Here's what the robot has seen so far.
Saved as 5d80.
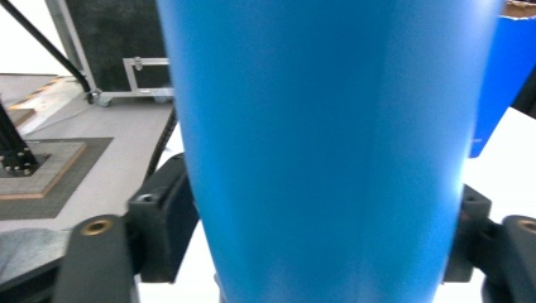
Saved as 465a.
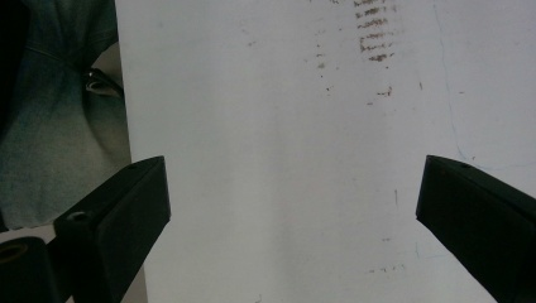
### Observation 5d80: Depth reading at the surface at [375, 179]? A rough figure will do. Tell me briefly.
The range from the camera to the surface at [375, 179] is 5 cm.

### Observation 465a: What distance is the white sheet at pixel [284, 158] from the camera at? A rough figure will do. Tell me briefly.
The distance from the camera to the white sheet at pixel [284, 158] is 25 cm.

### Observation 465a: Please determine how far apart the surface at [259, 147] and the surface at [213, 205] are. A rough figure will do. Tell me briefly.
The distance of the surface at [259, 147] from the surface at [213, 205] is about 7 cm.

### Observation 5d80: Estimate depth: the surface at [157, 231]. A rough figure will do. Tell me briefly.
The distance between the lens and the surface at [157, 231] is 7 cm.

